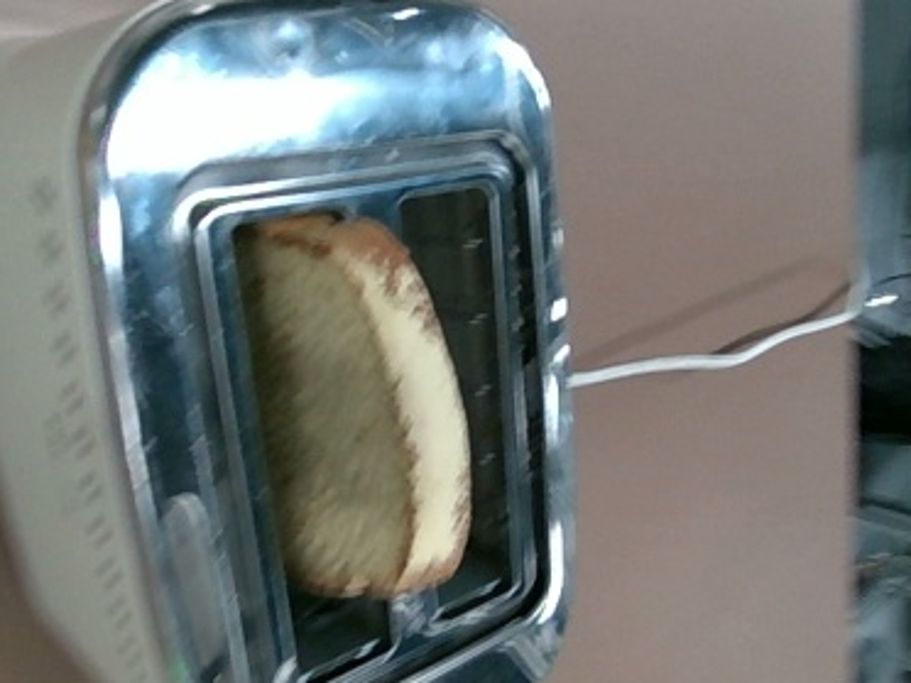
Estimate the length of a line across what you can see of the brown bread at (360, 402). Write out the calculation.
Physical size ≈ 10.3 cm
Edges: (332, 216), (390, 598)
Size in the image = √((390 - 332)² + (598 - 216)²) = 386 px
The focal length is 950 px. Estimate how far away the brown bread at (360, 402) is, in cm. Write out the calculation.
Depth = focal length · physical size / size in the image = 950 · 10.3 / 386 = 25.3 cm
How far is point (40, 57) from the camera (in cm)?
26.4
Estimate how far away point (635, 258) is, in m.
0.609
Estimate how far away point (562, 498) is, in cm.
33.6
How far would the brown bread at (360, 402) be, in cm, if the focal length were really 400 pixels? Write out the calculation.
Depth = focal length · physical size / size in the image = 400 · 10.3 / 386 = 10.7 cm
